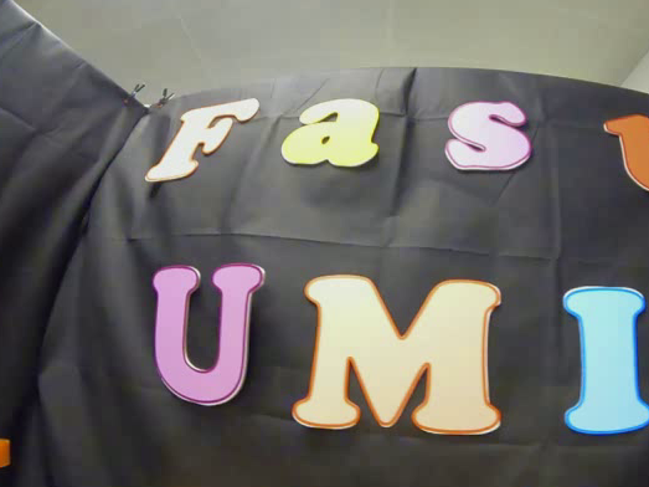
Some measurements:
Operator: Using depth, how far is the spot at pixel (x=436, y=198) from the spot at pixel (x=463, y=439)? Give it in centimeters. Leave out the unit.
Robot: 57.1
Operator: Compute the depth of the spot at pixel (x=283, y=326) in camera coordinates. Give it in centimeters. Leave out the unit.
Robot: 76.8
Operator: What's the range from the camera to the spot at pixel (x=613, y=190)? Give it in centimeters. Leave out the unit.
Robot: 74.5
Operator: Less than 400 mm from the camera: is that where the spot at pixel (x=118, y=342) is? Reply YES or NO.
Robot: NO
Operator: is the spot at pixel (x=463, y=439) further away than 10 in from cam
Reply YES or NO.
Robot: YES
